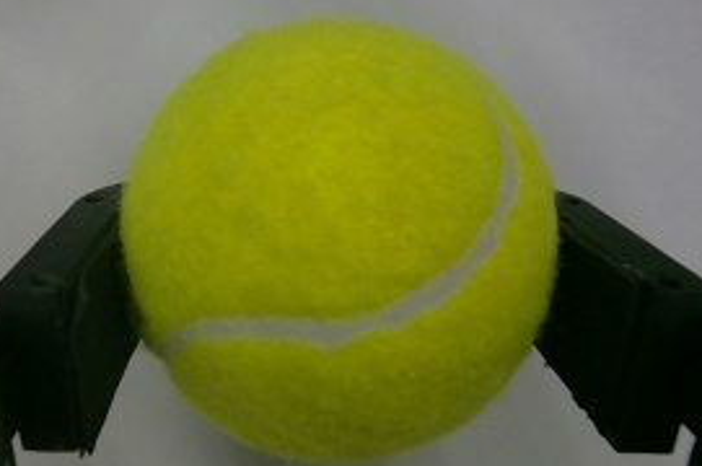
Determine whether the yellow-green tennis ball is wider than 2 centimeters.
yes
